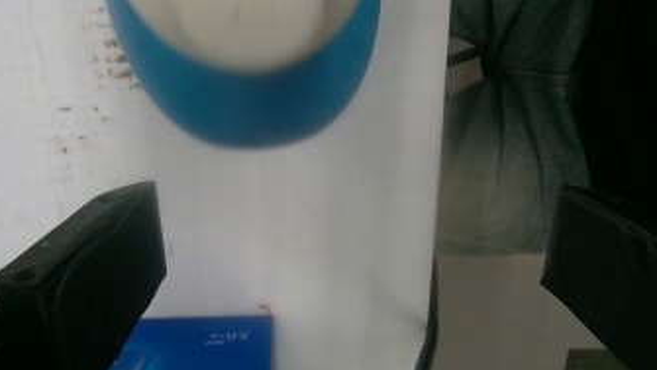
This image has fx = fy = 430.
From the camera, how far is the spot at <583, 159>? 44.5 cm
For the log: distance between the spot at <22, 163> and the spot at <212, 186>? 14.6 cm
Report the point-to-point distance between the spot at <114, 67> and the spot at <432, 208>. 27.1 cm
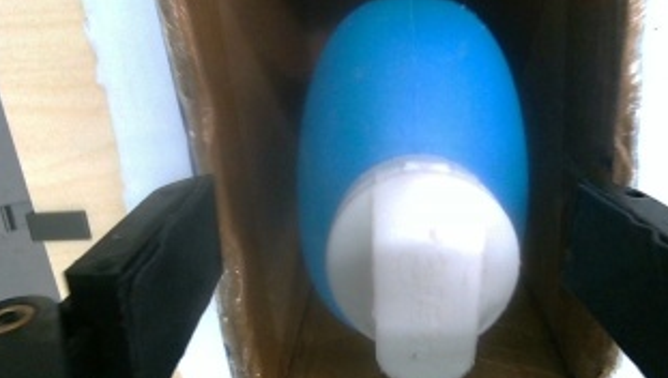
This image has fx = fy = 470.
From the camera, how far is the spot at <486, 211>? 6.4 cm
For the log: distance between the spot at <48, 280> and the spot at <486, 211>? 131.1 cm
Report the point-to-point distance between the spot at <271, 340> and the spot at <155, 110>. 19.2 cm
